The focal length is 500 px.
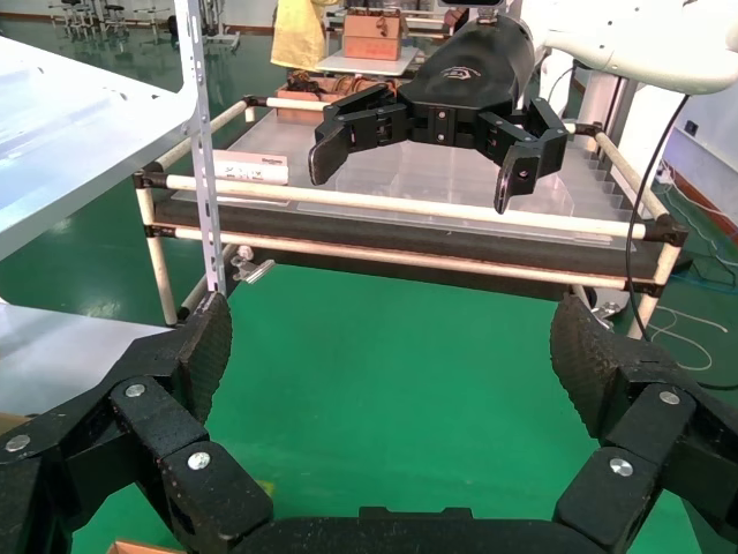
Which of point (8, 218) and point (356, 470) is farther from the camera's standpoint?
point (356, 470)

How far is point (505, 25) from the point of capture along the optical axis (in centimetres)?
38.1

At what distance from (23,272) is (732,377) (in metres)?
2.792

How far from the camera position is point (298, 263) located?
102.4cm

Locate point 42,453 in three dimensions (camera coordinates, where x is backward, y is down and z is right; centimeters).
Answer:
(-8.9, 3.2, -5.9)

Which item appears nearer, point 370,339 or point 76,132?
point 76,132

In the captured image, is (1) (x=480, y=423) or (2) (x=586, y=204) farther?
(2) (x=586, y=204)

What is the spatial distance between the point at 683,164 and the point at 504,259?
112.24 inches

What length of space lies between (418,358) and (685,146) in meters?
3.278

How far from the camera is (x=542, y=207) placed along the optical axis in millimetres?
1041

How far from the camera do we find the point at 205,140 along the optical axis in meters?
0.632

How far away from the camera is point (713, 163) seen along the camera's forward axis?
285.3cm

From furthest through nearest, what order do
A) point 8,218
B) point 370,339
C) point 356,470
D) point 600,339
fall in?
point 370,339 > point 356,470 > point 8,218 > point 600,339

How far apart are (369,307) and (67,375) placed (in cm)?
48.8

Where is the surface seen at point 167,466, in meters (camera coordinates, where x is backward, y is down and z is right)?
(-0.084, 0.032, -0.034)

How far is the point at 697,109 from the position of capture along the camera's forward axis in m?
3.061

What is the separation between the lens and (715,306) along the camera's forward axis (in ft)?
7.055

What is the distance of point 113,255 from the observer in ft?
7.307

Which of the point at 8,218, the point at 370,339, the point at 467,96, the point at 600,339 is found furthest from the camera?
the point at 370,339

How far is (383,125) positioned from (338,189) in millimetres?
741

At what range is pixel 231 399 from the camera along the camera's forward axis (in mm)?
581

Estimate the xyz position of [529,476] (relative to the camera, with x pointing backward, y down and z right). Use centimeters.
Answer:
(-51.9, 20.8, 16.7)

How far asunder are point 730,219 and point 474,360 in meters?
2.696
